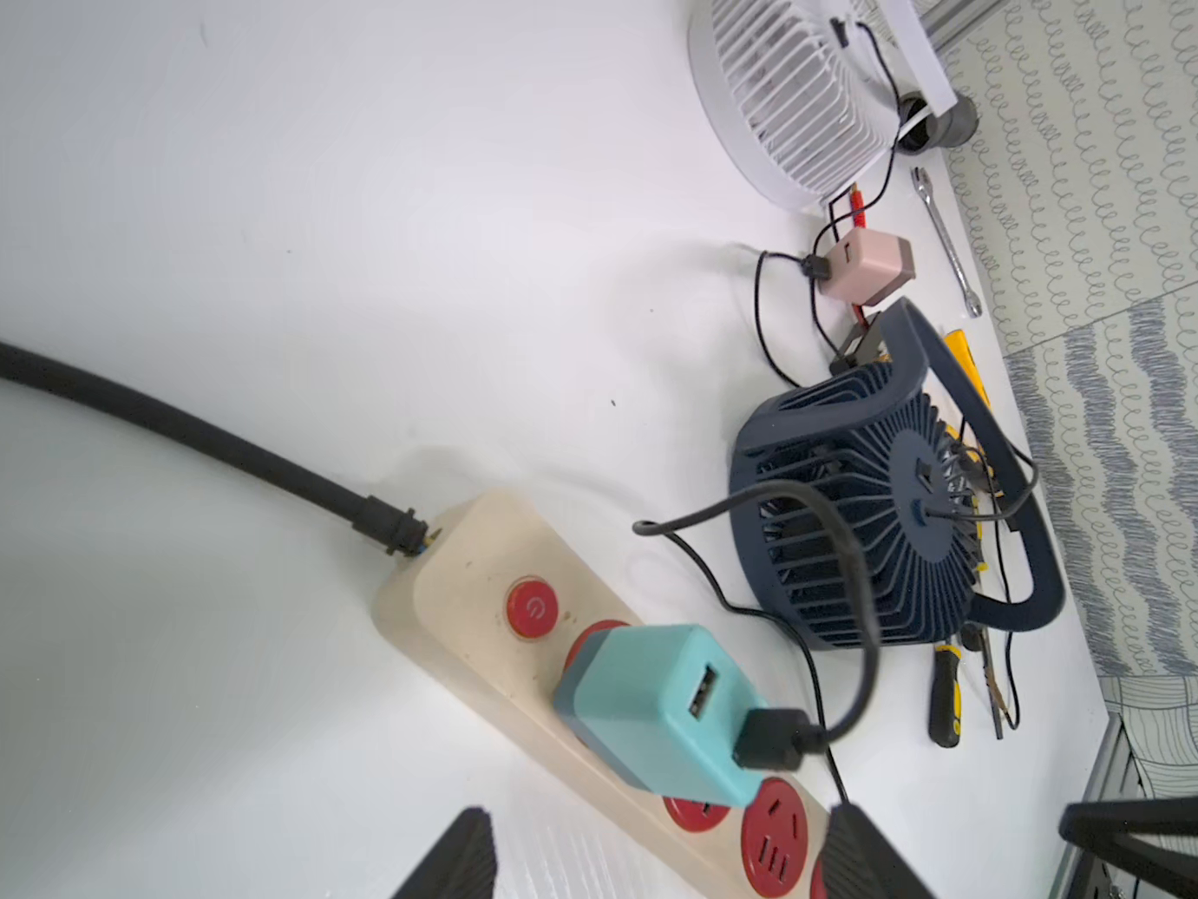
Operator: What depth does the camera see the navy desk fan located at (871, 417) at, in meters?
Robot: approx. 0.217 meters
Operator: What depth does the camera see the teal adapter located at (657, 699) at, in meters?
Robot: approx. 0.133 meters
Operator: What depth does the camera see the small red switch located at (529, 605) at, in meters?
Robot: approx. 0.166 meters
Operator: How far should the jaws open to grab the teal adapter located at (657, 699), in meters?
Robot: approx. 0.049 meters
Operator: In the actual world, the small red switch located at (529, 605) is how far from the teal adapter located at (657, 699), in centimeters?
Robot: approx. 5.1 centimeters
